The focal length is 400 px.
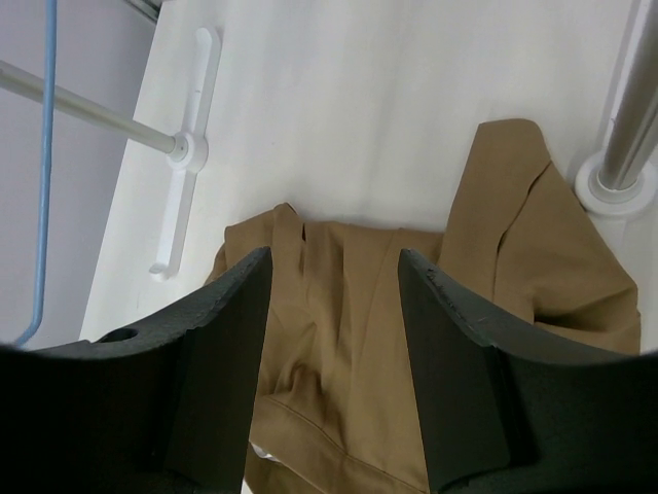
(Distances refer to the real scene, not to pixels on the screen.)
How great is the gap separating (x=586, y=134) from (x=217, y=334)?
40.5 centimetres

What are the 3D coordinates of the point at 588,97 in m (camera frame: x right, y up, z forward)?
(0.249, 0.136, 0.373)

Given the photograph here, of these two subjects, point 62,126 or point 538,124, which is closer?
point 538,124

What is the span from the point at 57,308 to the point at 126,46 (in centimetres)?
47.7

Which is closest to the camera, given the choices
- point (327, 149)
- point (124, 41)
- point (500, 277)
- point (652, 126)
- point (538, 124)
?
point (652, 126)

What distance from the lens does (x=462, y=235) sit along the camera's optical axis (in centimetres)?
33.7

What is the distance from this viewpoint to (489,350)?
68mm

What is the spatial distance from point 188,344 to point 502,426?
0.193 ft

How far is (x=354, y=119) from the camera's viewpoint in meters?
0.490

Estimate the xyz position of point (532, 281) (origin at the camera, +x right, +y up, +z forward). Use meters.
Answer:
(0.149, -0.033, 0.286)

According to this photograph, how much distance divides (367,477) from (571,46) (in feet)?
1.561

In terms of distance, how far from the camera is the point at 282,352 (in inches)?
17.18

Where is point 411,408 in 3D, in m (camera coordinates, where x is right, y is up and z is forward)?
(0.074, -0.161, 0.360)

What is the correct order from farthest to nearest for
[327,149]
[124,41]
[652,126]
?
[124,41], [327,149], [652,126]

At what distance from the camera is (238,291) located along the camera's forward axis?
106 mm

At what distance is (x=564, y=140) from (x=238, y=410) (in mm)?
397

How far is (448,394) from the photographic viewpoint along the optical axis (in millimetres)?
90

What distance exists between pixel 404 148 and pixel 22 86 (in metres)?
0.406

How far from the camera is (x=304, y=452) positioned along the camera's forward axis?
0.360 metres

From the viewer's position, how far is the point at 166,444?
2.64 inches

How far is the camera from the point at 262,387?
44.0 cm

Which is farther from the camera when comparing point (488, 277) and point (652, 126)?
point (488, 277)
